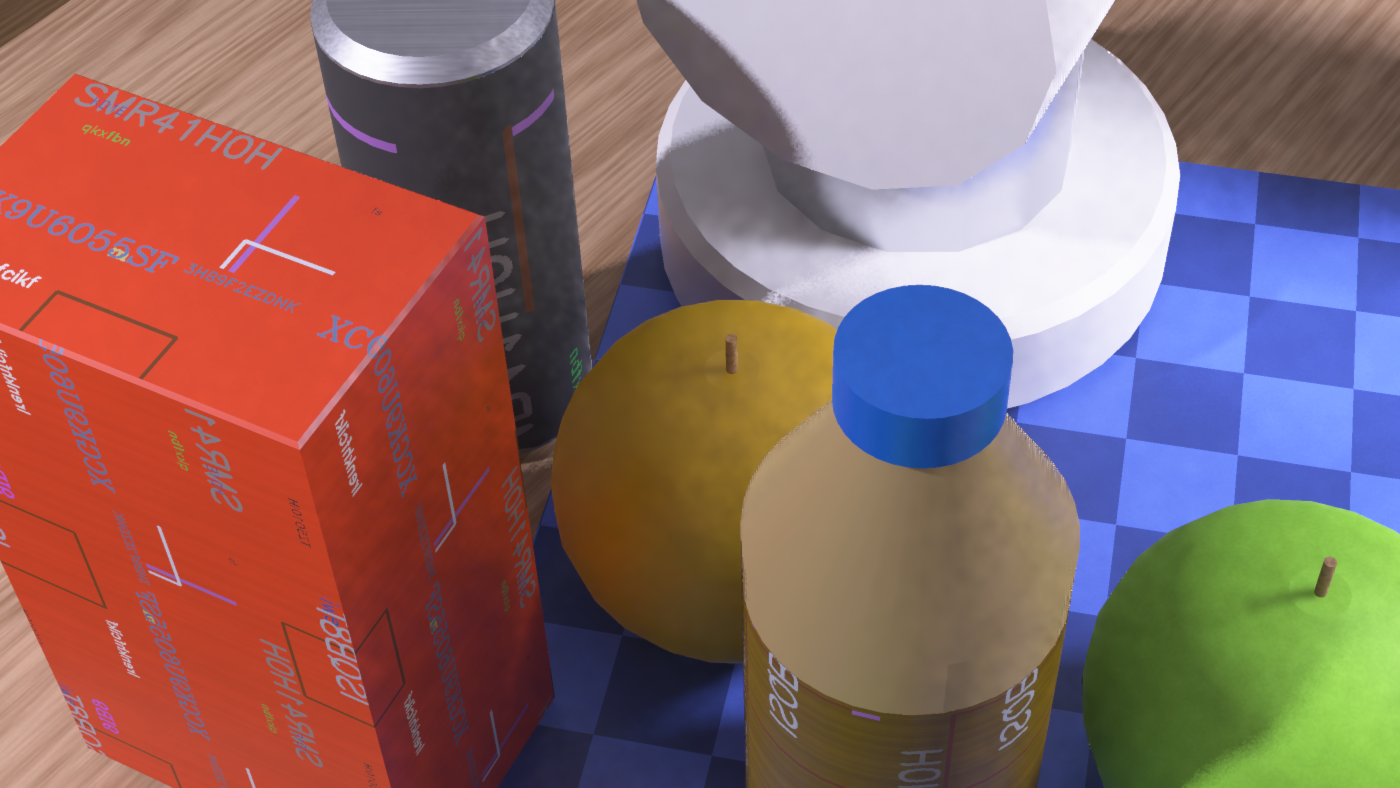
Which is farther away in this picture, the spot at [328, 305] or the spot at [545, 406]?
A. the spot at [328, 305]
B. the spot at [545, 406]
B.
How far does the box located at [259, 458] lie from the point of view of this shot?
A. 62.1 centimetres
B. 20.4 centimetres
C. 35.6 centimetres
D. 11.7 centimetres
C.
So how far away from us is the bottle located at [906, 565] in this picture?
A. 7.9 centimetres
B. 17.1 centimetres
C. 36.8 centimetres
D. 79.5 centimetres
C.
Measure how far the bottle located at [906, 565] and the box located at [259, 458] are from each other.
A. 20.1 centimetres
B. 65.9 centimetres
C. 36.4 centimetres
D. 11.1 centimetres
D.
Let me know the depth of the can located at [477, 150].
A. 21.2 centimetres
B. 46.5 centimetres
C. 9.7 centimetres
B.
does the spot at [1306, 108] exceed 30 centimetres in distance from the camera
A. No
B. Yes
B.
